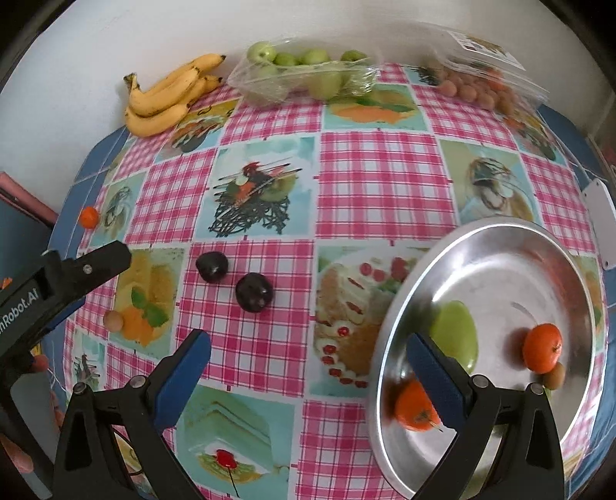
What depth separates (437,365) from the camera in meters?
0.07

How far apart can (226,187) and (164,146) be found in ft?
0.58

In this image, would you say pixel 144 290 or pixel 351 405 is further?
pixel 144 290

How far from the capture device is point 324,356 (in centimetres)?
16.0

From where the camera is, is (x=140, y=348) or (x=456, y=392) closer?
(x=456, y=392)

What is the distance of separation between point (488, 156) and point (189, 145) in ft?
1.20

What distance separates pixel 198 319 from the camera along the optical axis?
186 millimetres

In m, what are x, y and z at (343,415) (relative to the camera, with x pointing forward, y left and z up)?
(0.143, -0.027, -0.108)

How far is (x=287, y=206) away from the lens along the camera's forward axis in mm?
202

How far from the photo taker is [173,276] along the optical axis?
204 millimetres

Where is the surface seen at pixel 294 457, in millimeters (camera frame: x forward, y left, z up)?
(137, 10, -149)

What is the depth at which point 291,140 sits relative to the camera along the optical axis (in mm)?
224

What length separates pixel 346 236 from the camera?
183 millimetres

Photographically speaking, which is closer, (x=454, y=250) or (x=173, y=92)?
(x=454, y=250)

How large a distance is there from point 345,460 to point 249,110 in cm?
39.4

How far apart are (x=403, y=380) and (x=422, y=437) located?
55mm

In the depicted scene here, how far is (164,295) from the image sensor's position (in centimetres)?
20.0
